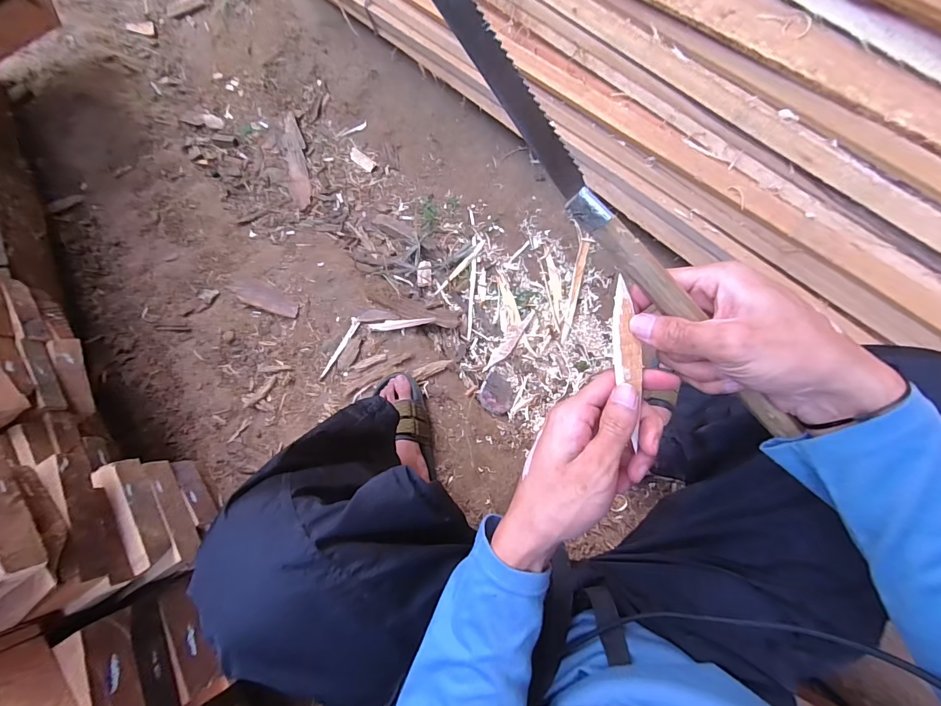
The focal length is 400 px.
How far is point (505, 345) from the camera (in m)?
0.829
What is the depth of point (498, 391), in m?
0.804
